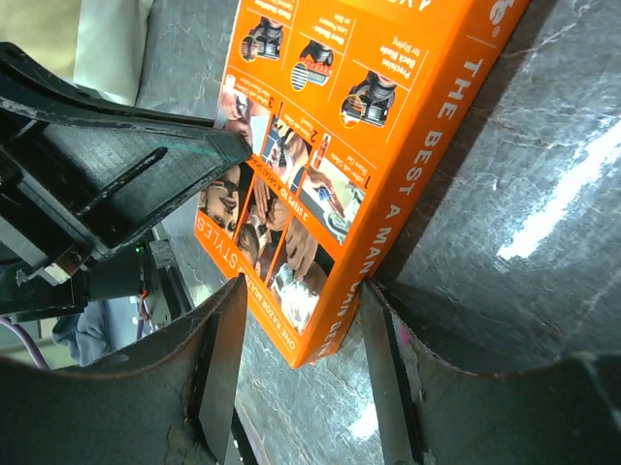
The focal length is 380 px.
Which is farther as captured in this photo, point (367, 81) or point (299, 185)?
point (299, 185)

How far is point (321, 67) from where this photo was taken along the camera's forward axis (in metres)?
0.130

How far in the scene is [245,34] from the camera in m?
0.161

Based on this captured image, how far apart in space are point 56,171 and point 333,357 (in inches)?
5.89

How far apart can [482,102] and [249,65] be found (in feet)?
0.323

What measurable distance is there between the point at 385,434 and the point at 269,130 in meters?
0.119

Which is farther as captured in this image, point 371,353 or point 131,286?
point 131,286

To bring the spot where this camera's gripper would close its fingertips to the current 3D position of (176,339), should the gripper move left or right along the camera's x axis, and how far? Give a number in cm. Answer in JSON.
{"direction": "left", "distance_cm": 2.8}

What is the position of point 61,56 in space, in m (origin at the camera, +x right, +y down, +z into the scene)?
(-0.235, -0.168, 0.356)

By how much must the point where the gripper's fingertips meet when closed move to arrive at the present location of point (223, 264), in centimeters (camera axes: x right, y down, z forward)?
(-4.3, -0.4, 5.0)

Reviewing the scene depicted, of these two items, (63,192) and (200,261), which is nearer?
(63,192)

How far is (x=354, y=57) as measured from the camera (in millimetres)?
118

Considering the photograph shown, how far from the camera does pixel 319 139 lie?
0.442ft

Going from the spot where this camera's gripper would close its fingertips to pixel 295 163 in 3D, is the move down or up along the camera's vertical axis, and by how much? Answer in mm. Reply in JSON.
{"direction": "up", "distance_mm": 48}

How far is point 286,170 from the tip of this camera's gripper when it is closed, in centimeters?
4.7

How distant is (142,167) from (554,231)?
16.1 centimetres

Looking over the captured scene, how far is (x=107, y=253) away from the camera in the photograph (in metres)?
0.176

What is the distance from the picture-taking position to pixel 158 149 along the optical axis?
0.559 ft

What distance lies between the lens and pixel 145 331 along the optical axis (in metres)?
0.466

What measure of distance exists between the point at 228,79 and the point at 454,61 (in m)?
0.112

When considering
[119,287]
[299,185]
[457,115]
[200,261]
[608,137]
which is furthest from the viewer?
[119,287]

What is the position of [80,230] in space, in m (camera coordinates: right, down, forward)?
(-0.103, -0.002, 0.169)

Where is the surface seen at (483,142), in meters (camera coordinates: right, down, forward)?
(0.051, -0.027, 0.110)

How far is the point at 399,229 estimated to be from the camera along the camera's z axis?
132 mm

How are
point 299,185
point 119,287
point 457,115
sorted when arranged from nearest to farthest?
point 457,115 → point 299,185 → point 119,287

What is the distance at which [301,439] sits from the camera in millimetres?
202

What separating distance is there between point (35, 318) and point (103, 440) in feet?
1.180
